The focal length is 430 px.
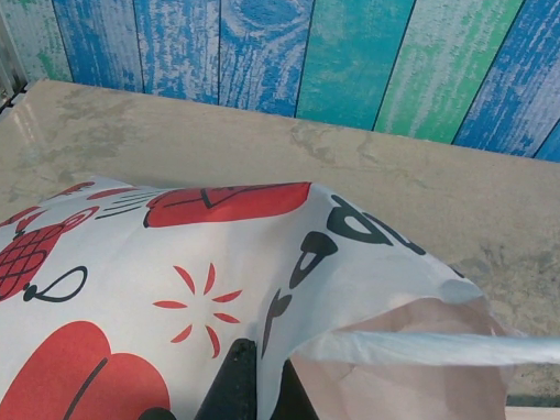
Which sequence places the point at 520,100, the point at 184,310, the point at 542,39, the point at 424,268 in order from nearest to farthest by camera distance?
the point at 424,268
the point at 184,310
the point at 542,39
the point at 520,100

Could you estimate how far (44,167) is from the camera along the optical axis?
414 mm

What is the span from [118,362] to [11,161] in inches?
15.03

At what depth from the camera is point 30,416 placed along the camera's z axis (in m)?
0.116

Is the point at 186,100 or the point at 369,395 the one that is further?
the point at 186,100

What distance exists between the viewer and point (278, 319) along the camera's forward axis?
0.096 meters

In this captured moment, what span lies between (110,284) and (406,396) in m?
0.097

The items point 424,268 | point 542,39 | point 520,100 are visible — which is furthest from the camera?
point 520,100

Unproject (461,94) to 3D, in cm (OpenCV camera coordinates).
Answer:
(19.7, -12.6, 47.7)

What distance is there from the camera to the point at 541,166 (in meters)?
0.493

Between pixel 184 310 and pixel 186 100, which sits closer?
pixel 184 310

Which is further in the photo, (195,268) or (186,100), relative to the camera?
(186,100)

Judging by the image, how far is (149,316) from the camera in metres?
0.127

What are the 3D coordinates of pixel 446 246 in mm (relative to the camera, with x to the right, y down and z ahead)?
(152, 34, 402)

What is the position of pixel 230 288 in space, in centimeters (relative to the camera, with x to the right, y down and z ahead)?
(-1.5, 2.4, 12.9)

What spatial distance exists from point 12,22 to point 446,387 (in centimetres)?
57.4

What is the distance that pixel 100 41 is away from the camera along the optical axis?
48.6 cm

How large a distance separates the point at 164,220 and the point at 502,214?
0.388m

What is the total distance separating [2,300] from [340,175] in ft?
1.163

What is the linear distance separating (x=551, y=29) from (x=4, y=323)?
495mm

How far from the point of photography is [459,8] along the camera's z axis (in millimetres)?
417

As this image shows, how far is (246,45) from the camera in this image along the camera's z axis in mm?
469

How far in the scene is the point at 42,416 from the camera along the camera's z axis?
4.53 inches
